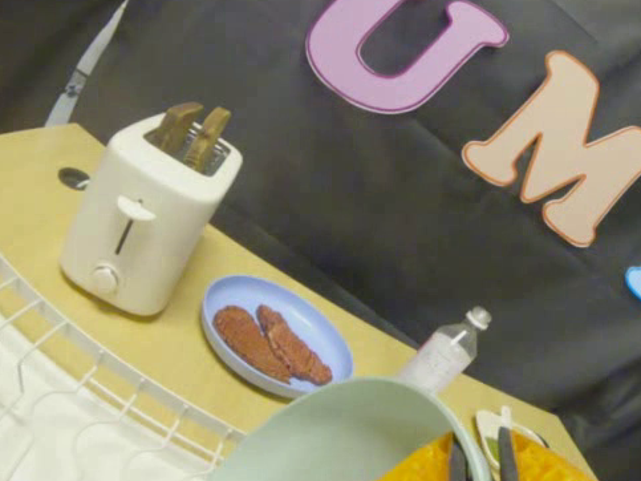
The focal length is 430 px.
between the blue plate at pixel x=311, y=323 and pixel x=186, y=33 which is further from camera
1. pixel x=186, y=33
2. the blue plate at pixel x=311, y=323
1.
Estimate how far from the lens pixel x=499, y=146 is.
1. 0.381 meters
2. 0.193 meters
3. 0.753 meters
3.
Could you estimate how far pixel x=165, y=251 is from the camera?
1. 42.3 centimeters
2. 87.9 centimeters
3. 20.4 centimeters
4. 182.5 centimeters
1.
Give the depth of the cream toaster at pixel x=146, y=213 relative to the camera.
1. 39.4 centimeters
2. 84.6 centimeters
1.
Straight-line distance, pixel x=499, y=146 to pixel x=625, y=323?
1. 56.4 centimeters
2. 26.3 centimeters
1.
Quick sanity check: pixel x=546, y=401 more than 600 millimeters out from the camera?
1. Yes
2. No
1.
